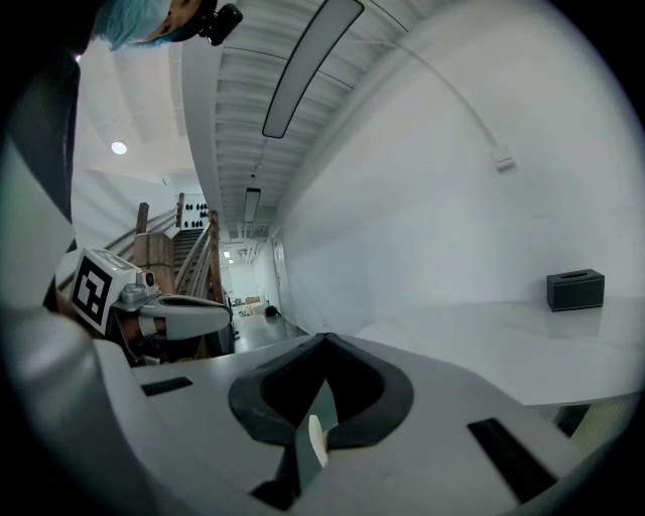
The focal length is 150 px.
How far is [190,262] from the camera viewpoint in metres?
1.073

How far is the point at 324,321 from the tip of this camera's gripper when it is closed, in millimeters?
1921

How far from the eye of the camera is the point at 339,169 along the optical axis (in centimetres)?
131.3

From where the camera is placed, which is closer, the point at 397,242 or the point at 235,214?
the point at 397,242

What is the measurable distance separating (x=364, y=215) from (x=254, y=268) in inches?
163.62

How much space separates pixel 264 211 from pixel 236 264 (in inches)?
73.65

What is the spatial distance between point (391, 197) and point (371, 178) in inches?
9.44

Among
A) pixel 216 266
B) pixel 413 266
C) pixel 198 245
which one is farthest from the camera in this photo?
pixel 216 266

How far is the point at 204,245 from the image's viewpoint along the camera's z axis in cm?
194.8

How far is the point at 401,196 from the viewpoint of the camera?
82.6 centimetres

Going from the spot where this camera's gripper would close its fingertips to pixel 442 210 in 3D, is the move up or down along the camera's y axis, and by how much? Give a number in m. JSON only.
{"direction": "up", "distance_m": 0.301}

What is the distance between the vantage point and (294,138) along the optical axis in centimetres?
157.9

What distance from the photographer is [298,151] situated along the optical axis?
182.5 centimetres

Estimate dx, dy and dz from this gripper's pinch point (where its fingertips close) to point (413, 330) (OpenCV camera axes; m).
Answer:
(0.352, 0.222, 0.408)

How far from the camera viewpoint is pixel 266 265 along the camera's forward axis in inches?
173.96

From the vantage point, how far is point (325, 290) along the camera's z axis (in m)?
1.774

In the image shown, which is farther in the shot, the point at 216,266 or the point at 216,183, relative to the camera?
the point at 216,266

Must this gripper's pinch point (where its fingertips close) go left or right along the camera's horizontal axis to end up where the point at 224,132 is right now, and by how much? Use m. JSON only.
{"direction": "left", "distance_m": 1.132}

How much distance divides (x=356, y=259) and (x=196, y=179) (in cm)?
659.0

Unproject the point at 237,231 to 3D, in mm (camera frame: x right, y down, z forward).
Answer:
(-2508, -811, 3957)

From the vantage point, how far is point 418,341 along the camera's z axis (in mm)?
432

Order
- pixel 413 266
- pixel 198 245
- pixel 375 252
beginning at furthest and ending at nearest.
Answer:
pixel 198 245, pixel 375 252, pixel 413 266

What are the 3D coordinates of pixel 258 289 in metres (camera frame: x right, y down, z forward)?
(-2.043, 0.925, 4.398)

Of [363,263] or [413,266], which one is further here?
[363,263]

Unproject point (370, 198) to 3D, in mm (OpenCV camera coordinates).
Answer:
(330, -450, 1041)

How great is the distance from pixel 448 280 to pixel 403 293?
296 millimetres

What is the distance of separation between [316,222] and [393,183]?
1.056 meters
